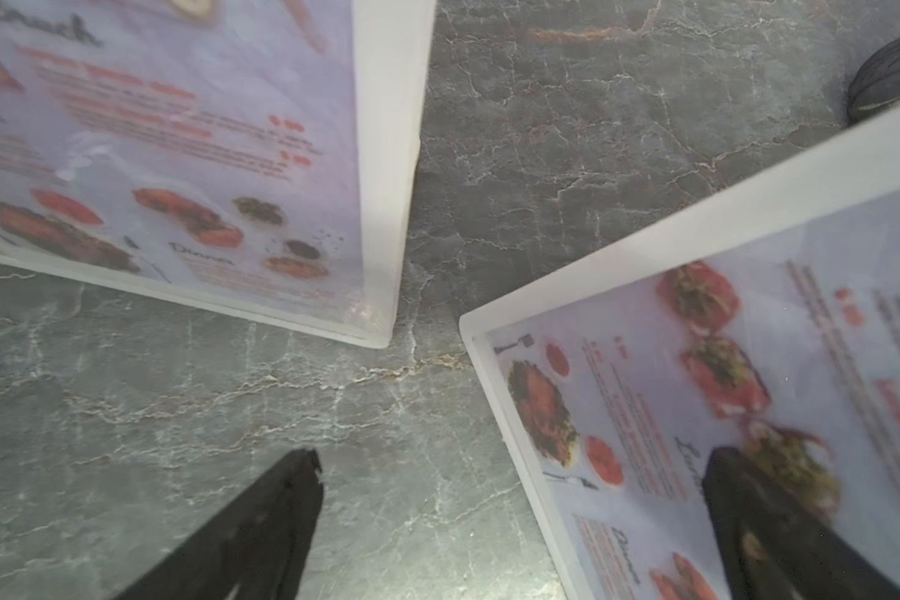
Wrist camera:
Are my finger tips less than 20 centimeters off from the white DIM SUM INN menu at <865, 344>? Yes or no? Answer: yes
